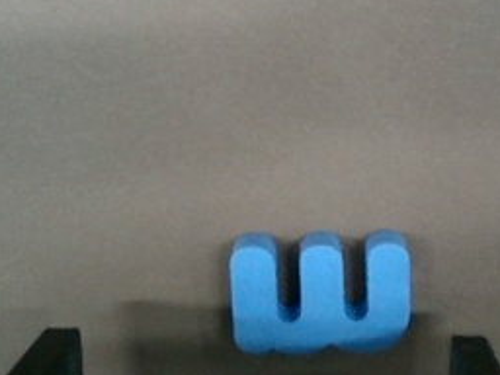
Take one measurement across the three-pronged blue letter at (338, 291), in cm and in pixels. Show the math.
Real size: about 3.8 cm
Edge pixels: (228, 297), (412, 288)
Size in pixels = sqrt((412 - 228)^2 + (297 - 288)^2) = 184 px
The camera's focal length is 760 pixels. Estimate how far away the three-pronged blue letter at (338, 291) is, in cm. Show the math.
Distance = focal length * real size / size in pixels = 760 * 3.8 / 184 = 15.7 cm
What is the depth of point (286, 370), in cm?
16.5
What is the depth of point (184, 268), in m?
0.161
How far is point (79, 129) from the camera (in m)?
0.155
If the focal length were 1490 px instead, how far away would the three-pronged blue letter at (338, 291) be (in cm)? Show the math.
Distance = focal length * real size / size in pixels = 1490 * 3.8 / 184 = 30.8 cm
